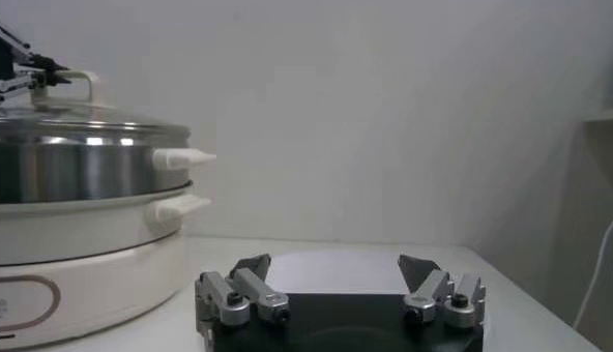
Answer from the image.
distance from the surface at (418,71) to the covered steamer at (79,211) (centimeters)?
61.9 cm
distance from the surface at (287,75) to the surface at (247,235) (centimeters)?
35.3 cm
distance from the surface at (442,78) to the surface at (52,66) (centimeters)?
64.2 cm
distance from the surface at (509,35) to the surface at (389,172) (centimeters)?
35.9 cm
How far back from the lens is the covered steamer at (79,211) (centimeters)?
33.9 cm
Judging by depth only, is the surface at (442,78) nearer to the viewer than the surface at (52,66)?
Nope
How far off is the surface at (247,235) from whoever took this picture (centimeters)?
74.8 cm
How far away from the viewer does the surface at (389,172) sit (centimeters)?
71.1 cm
